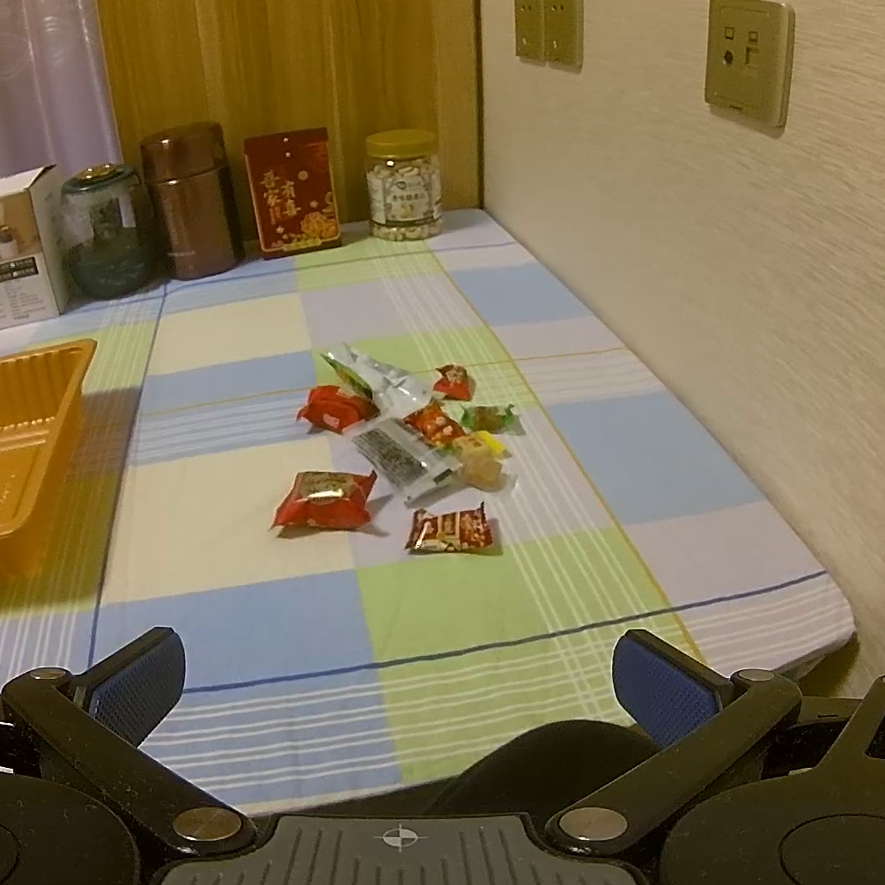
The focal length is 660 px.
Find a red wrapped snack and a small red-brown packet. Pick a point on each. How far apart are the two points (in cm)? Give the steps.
Red wrapped snack: pixel (327, 499), depth ≈ 42.6 cm
Small red-brown packet: pixel (452, 530), depth ≈ 41.5 cm
Gap in the image plane ≈ 8.2 cm
Depth gap = 42.6 - 41.5 = 1.1 cm
Straight-line distance = √(gap in the image plane² + depth gap²) = √(8.2² + 1.1²) = 8.3 cm
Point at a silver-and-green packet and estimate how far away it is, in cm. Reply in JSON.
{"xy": [375, 379], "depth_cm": 54.4}
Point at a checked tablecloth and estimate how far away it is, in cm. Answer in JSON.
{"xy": [243, 625], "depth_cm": 38.2}
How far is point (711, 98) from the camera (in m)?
0.374
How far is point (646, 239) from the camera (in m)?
0.530
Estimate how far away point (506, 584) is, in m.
0.393
